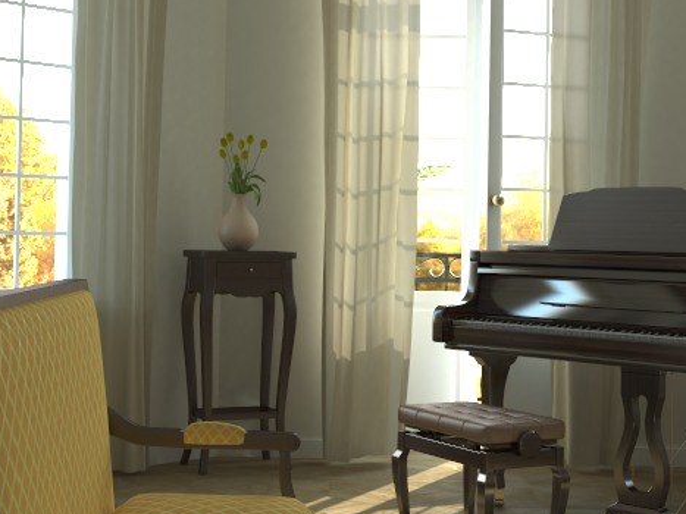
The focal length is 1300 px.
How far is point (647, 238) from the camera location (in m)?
5.38

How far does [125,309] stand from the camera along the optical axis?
6402 millimetres

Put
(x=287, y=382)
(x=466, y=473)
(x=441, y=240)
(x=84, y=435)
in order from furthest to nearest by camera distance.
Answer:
(x=441, y=240) > (x=287, y=382) > (x=466, y=473) > (x=84, y=435)

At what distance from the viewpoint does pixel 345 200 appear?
6915 mm

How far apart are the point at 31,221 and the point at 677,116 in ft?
11.4

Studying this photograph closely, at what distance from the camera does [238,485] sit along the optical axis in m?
6.29

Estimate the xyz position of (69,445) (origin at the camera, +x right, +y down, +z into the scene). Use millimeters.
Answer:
(-576, 397, 2742)

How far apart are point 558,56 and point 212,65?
1854 mm

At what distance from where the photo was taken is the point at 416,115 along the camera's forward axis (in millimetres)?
6909

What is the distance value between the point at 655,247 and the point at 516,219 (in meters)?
1.90

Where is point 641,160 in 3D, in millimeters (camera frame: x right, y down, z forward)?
(1612, -523, 7106)

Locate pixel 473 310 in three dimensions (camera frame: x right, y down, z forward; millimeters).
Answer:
(582, 238, 5861)

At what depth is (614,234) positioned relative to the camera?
18.0 ft

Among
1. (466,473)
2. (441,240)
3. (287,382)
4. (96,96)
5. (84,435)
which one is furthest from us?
(441,240)

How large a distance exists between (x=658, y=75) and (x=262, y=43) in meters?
2.16

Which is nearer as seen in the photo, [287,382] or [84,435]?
[84,435]

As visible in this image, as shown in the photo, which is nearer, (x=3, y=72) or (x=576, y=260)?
(x=576, y=260)

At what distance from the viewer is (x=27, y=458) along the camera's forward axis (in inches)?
92.7

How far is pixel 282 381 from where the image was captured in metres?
6.72

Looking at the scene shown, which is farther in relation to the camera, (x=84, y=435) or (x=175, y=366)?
(x=175, y=366)

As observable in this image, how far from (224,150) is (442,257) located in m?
1.47

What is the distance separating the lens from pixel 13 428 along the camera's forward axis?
2282mm

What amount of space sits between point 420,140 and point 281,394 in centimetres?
171
